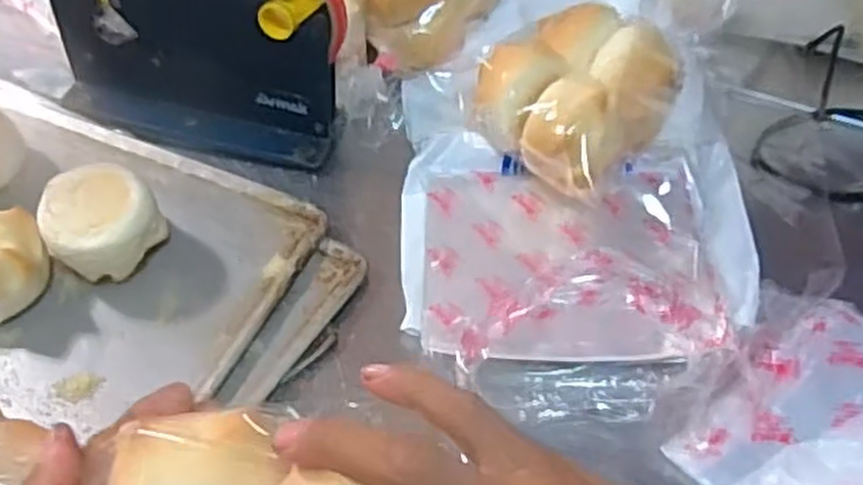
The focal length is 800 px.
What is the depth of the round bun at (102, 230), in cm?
53.3
